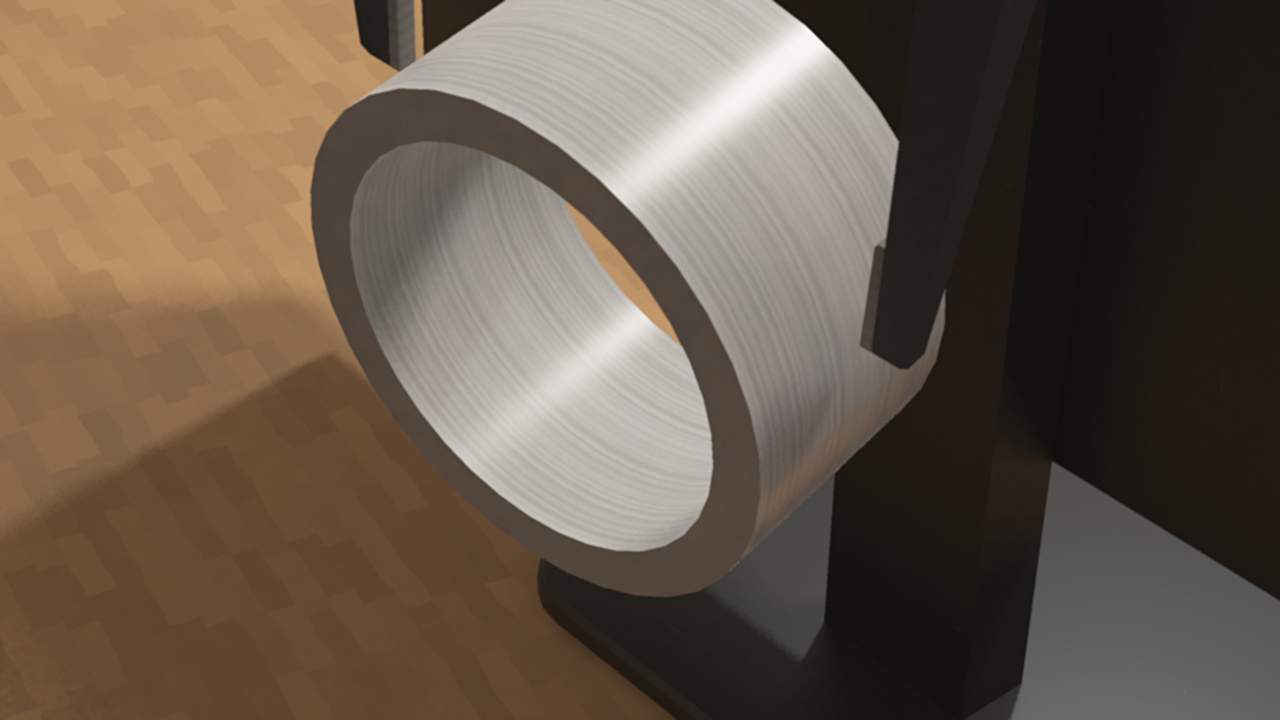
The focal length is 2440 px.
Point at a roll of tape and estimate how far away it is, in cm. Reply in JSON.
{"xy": [544, 336], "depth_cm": 43.1}
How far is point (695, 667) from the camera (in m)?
0.695
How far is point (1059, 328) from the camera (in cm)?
61.9
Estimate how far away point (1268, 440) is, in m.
0.586
